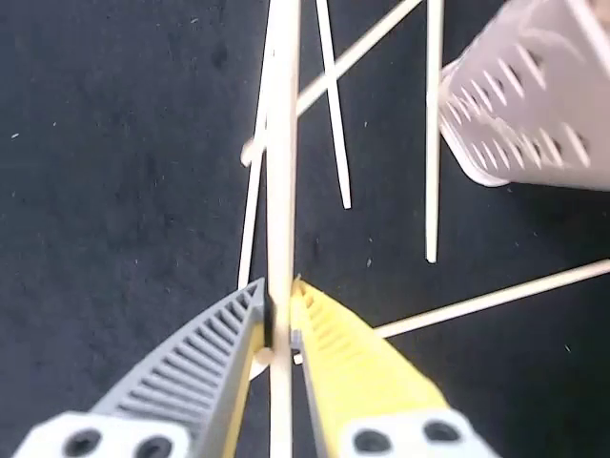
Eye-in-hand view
How far is the single chopstick seen at (283, 162) to the spot at (416, 247)? Roughly is fine.
16 centimetres
depth from camera for the spot at (416, 247)
Roughly is fine.
26 centimetres
From this vantage point, how far off is the single chopstick seen at (283, 162)? Roughly is fine.
12 centimetres
the depth at the spot at (469, 207)? Roughly is fine.
26 centimetres
